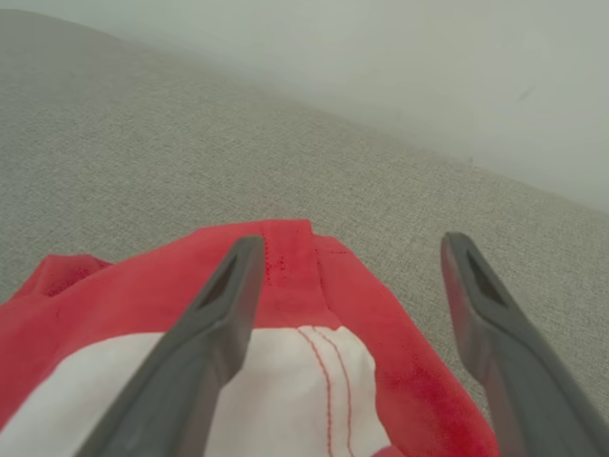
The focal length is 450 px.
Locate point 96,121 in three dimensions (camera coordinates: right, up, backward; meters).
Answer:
(-0.142, 0.074, -0.329)

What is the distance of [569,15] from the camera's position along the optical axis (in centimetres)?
33.8

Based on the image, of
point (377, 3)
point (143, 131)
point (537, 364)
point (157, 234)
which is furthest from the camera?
point (377, 3)

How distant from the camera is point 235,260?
10.3cm

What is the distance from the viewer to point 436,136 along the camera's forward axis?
464 mm

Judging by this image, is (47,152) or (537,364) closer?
(537,364)

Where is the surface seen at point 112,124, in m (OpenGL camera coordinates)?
(-0.130, 0.071, -0.326)

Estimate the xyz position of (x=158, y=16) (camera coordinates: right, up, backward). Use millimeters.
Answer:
(-175, 256, -567)

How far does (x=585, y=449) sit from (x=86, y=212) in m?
0.261

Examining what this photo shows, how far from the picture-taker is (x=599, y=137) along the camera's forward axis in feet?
1.233

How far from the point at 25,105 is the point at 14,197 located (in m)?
0.108

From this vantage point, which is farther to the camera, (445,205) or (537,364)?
(445,205)

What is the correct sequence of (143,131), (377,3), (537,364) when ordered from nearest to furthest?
(537,364) < (143,131) < (377,3)

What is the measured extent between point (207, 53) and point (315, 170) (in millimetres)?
337

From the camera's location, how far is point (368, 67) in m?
0.462

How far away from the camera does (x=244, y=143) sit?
12.49 inches

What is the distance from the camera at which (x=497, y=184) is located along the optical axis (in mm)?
307

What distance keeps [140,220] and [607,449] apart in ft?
0.791

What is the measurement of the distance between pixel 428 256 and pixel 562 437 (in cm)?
18.8

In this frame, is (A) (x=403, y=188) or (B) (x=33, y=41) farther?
(B) (x=33, y=41)

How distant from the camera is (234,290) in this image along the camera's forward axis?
0.308 feet

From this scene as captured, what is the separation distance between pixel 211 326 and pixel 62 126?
293 mm

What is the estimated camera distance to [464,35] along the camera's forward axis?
393 mm
